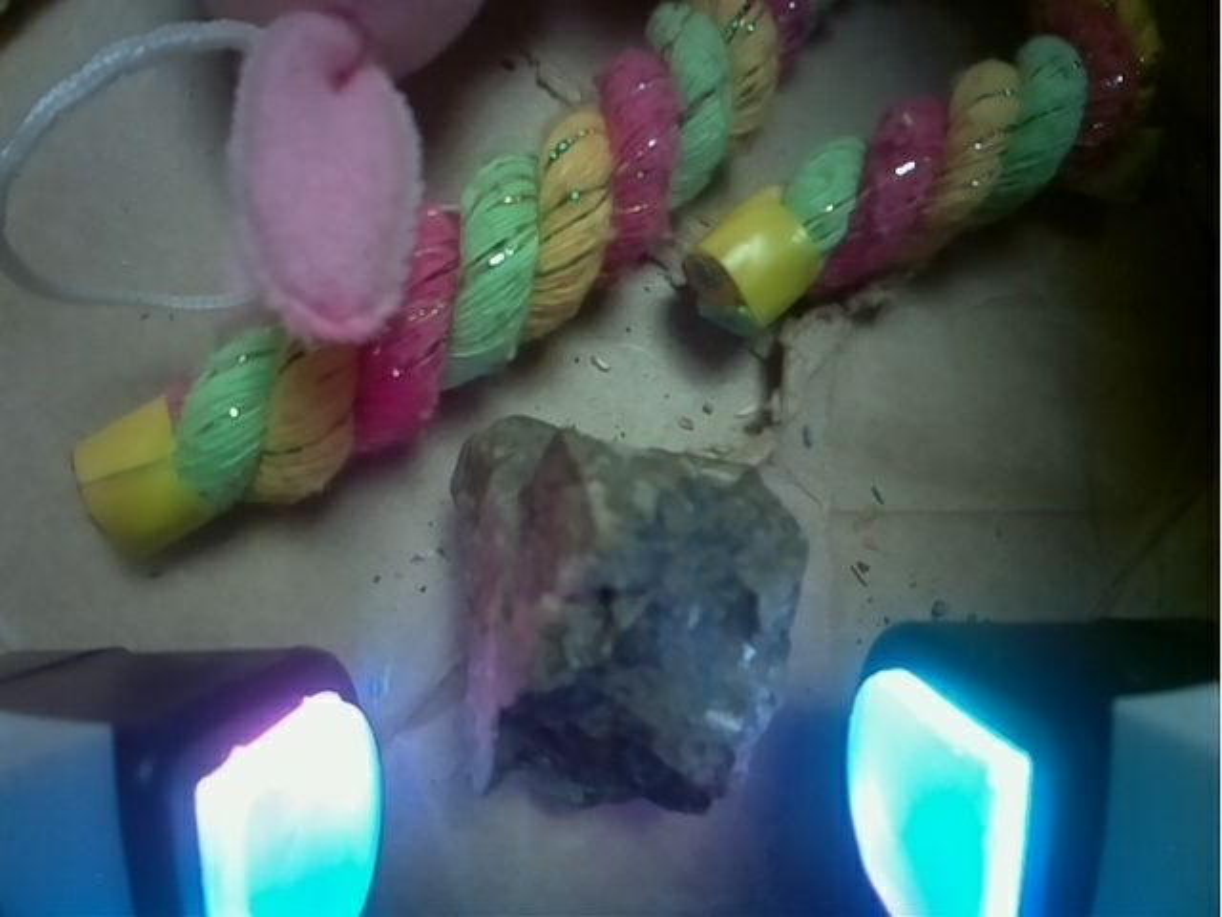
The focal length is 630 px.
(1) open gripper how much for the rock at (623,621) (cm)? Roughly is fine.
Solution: 3 cm
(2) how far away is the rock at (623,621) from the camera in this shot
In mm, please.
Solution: 47 mm
